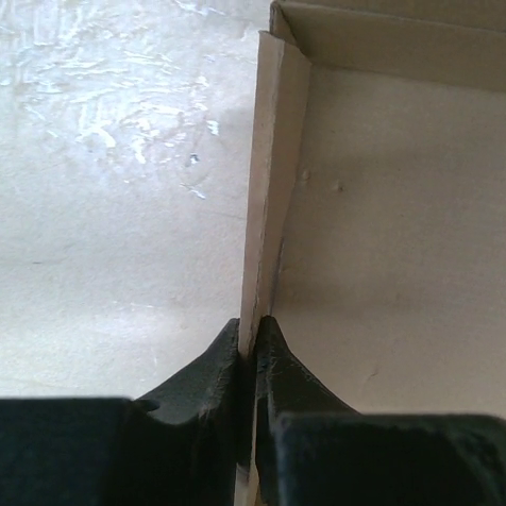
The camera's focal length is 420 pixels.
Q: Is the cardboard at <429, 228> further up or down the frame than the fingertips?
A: up
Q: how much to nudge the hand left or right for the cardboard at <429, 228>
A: right: 3 inches
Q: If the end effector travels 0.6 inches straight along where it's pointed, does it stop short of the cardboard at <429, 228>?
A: yes
